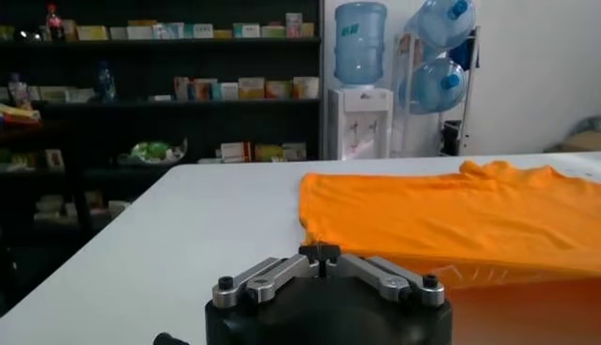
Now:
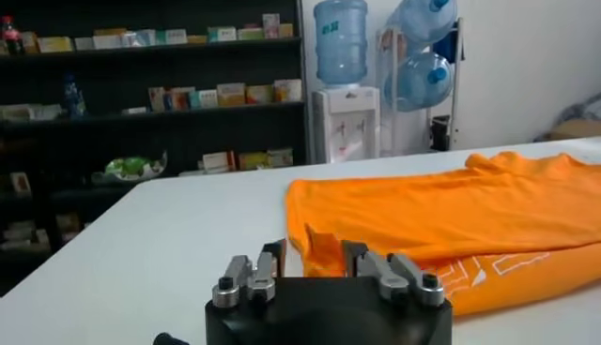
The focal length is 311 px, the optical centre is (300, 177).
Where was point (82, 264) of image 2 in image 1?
[138, 229]
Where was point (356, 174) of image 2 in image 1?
[362, 172]
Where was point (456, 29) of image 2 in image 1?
[473, 37]
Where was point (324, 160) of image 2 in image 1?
[336, 157]
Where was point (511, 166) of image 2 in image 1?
[500, 174]
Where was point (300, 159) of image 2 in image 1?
[313, 154]
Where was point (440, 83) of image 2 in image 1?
[453, 90]
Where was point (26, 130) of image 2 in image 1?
[62, 111]
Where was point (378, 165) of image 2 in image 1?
[386, 165]
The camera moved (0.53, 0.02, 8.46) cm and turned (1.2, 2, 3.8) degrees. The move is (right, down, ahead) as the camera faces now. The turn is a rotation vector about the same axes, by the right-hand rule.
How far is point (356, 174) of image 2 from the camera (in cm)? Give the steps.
Match in image 1: (362, 172)
Lens distortion: small
With the camera's turn undone = (362, 172) rotated by (-1.2, -2, -3.8) degrees = (351, 175)
Parallax in x = 351 - 356 = -5 px, too small to triangulate
Estimated depth ~ 56.8 cm
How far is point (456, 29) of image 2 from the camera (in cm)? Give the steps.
Match in image 1: (473, 37)
Lens distortion: small
With the camera's turn undone = (473, 37) rotated by (-1.2, -2, -3.8) degrees = (448, 37)
Parallax in x = 448 - 456 = -8 px, too small to triangulate
Estimated depth ~ 148.9 cm
